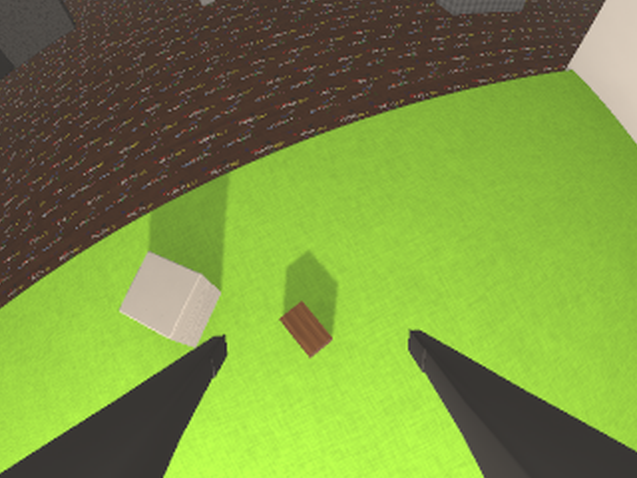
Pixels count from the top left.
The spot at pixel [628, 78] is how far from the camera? 33.8 centimeters
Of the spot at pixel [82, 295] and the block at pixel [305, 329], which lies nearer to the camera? The block at pixel [305, 329]
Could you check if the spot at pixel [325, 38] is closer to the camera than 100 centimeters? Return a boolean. False
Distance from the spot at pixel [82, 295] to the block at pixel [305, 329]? 23.3 centimeters
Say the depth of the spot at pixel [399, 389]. 25.8 centimeters
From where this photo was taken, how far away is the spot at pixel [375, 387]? 26.0 centimeters
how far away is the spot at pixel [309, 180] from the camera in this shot 33.9 centimeters
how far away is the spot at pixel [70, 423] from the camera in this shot 24.9 centimeters
